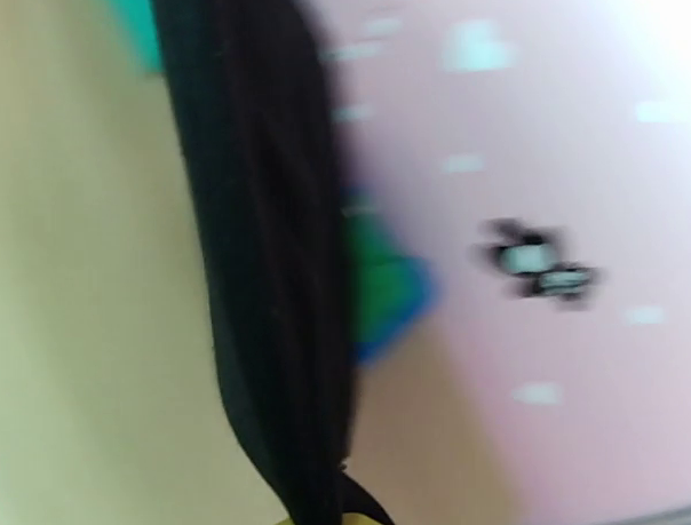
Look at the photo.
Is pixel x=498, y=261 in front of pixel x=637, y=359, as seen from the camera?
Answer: no
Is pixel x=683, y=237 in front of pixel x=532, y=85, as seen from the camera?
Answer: yes
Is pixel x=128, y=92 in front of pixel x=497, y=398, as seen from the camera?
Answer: yes
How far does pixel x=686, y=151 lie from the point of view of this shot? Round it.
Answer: 39 cm
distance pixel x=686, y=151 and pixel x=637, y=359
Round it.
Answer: 25 cm
